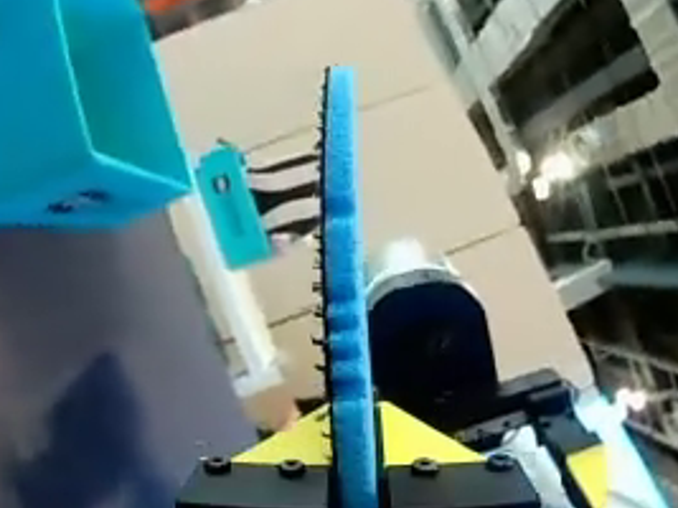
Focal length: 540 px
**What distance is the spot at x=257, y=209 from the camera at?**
Estimated at 1.79 meters.

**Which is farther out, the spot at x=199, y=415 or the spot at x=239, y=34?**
The spot at x=239, y=34 is the more distant one.

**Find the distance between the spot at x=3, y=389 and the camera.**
Its depth is about 0.36 meters.

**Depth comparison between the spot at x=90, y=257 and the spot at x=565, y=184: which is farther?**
The spot at x=565, y=184 is the farther one.

